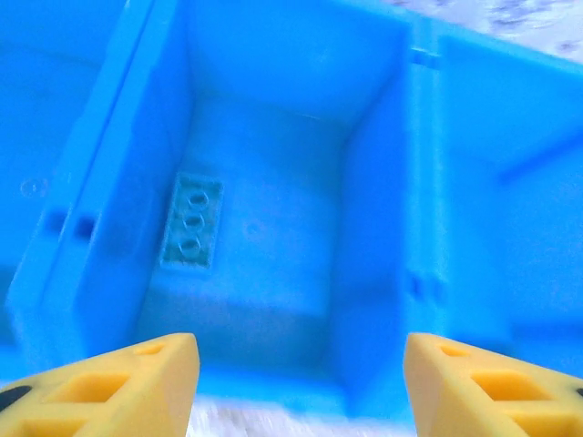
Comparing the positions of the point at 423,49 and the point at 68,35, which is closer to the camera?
the point at 423,49

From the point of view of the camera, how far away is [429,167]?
7.22 inches

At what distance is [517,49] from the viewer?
0.754 ft

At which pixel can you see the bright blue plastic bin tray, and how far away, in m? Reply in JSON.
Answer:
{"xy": [421, 182], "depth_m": 0.179}

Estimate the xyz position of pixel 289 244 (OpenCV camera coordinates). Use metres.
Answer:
(-0.005, 0.019, 0.268)

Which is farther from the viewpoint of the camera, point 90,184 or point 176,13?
point 176,13

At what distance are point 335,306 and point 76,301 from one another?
0.160m

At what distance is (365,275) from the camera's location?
0.678ft

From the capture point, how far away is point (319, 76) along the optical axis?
0.260m

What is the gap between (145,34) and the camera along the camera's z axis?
0.565 ft

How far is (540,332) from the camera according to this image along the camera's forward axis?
25.7 centimetres

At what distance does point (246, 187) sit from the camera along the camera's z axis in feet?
0.901

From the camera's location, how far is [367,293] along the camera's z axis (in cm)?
19.9

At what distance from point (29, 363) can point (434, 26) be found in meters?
0.276

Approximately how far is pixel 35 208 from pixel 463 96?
312mm

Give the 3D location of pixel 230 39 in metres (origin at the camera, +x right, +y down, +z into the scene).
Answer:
(-0.044, -0.122, 0.240)

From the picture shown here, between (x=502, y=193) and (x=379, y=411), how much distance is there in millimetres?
237

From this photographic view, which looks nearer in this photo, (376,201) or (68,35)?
(376,201)
